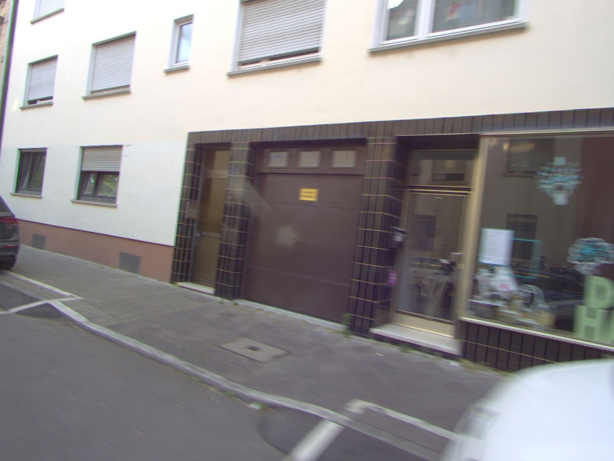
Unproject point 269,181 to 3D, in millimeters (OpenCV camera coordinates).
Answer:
(-695, -885, 7198)

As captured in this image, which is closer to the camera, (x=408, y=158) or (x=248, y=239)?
(x=408, y=158)

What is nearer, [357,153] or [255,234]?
[357,153]

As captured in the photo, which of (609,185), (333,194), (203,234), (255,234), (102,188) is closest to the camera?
(609,185)

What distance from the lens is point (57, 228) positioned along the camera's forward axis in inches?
438

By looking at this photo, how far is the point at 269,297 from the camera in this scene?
6.95 metres

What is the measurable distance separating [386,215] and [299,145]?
2123 millimetres

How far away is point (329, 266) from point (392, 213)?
1.39 metres

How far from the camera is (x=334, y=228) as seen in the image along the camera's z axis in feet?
20.7

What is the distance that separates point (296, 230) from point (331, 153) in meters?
1.42

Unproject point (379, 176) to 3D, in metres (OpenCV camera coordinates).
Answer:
(1.09, -0.77, 5.60)

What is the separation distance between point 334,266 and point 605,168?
394 centimetres

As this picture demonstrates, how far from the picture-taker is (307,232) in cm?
659

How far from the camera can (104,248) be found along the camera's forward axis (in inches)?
385

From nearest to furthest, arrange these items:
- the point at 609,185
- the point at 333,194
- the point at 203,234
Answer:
1. the point at 609,185
2. the point at 333,194
3. the point at 203,234

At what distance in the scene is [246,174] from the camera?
722 centimetres

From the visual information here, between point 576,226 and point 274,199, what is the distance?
15.5 feet

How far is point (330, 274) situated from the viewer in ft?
20.6

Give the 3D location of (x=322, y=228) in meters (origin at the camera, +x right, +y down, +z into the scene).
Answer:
(0.27, -0.04, 6.43)

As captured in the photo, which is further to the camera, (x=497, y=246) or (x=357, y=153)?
(x=357, y=153)

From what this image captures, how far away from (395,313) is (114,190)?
7.85 m

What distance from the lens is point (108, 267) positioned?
9.64 meters

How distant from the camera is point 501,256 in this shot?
460cm
